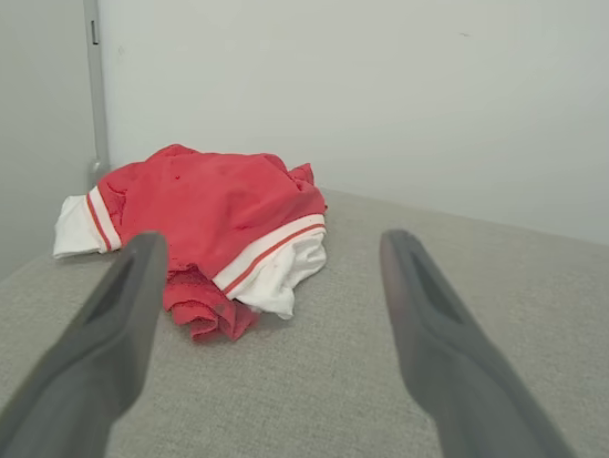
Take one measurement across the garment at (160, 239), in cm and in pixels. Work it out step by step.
True size ≈ 21.4 cm
Edge pixels: (55, 229), (324, 255)
Size in pixels = √((324 − 55)² + (255 − 229)²) = 270 px
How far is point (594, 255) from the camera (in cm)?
47.3
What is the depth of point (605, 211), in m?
0.69
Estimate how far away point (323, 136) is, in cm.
78.5
